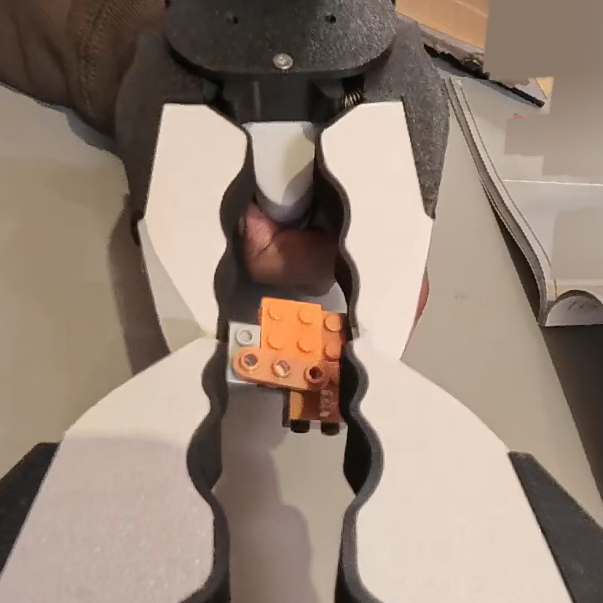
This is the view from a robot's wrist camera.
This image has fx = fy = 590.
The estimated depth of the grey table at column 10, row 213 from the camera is 28 centimetres.
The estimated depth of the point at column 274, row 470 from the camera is 24 centimetres.
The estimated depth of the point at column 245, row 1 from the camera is 20 centimetres.
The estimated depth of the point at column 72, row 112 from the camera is 32 centimetres.
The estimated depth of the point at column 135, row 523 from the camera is 8 centimetres.
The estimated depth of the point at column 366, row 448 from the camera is 10 centimetres.
